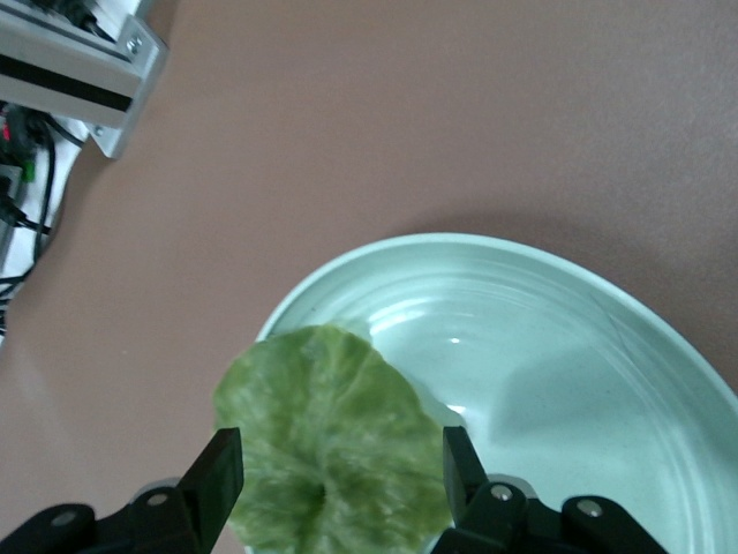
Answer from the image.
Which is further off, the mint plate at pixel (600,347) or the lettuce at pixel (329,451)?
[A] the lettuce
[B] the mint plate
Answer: [A]
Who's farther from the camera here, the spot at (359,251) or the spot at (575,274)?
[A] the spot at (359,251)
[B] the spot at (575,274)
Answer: [A]
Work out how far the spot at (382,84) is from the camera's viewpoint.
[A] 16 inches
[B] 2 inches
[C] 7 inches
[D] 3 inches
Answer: [C]
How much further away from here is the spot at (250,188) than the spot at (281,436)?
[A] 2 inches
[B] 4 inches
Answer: [A]
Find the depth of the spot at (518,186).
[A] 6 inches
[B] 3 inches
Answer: [A]
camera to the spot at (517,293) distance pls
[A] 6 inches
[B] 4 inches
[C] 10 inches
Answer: [A]
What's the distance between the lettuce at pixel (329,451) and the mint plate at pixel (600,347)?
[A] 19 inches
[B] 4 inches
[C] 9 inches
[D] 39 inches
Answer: [B]
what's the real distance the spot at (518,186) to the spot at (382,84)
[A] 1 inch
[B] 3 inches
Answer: [B]
